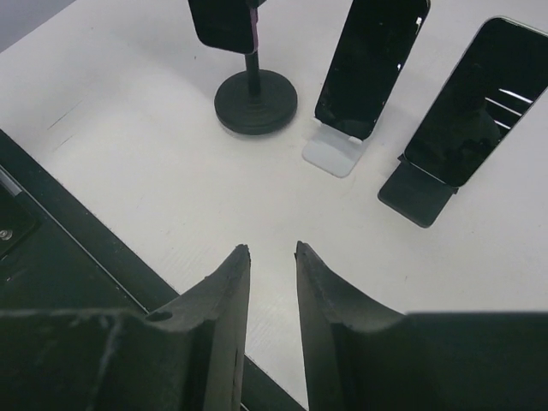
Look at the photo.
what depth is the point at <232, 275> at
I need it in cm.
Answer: 10.5 centimetres
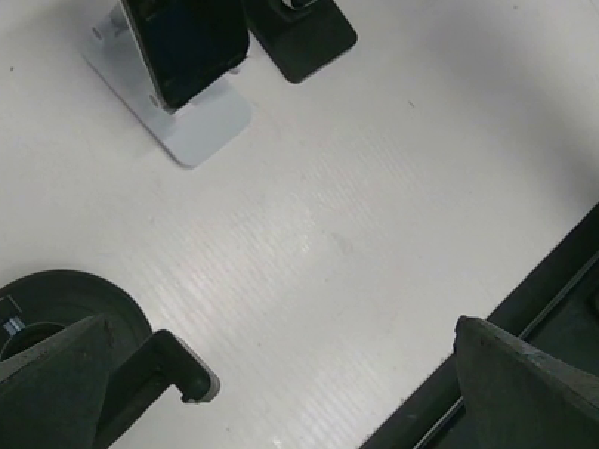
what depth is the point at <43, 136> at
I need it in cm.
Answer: 36.9 centimetres
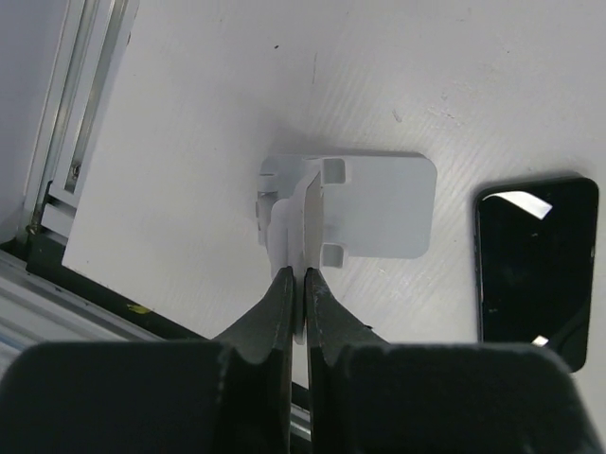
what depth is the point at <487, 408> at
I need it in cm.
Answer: 3.1 centimetres
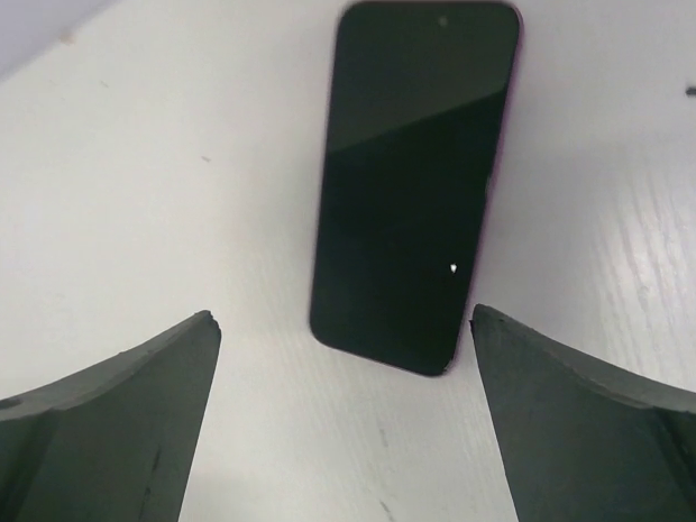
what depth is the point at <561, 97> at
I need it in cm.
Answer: 15.6 centimetres
